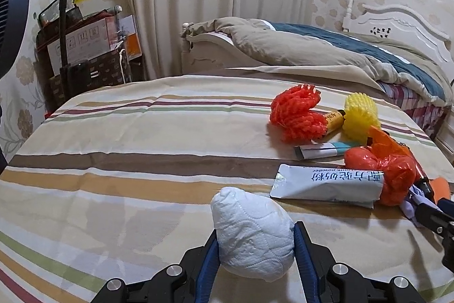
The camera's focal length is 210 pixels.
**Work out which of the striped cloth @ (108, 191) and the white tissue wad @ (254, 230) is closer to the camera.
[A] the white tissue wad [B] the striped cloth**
[A] the white tissue wad

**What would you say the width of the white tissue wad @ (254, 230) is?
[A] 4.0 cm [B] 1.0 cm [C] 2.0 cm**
[A] 4.0 cm

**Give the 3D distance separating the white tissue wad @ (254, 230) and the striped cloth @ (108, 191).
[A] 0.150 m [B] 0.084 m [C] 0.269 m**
[A] 0.150 m

